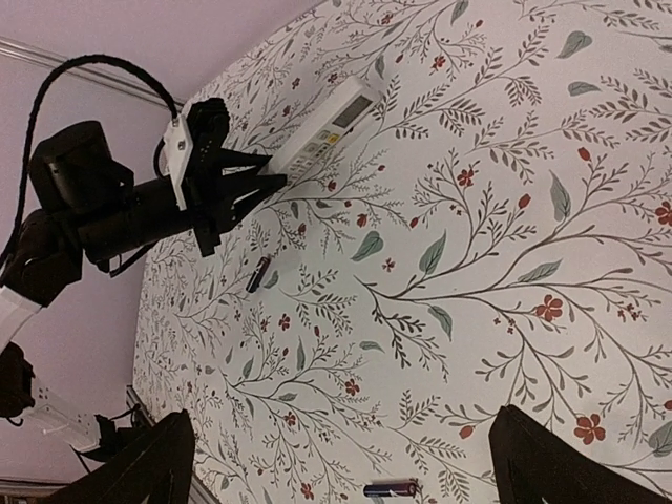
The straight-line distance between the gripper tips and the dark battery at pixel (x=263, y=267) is 12 inches.
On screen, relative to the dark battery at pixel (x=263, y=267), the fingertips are lower.
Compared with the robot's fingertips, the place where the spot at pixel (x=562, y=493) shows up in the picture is lower.
